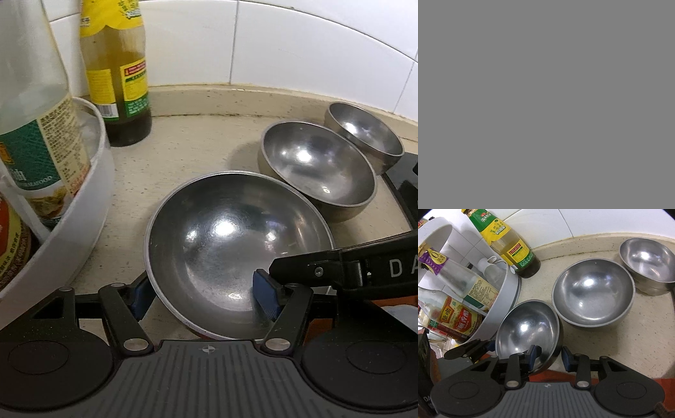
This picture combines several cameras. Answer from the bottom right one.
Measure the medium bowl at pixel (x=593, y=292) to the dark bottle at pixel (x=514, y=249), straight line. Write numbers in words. twenty centimetres
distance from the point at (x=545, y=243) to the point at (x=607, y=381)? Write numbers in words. thirty-three centimetres
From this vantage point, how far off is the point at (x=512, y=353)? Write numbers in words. seventeen centimetres
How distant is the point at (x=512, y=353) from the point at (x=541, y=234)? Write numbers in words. twenty-eight centimetres
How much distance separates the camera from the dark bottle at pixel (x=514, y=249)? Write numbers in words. twenty-four centimetres
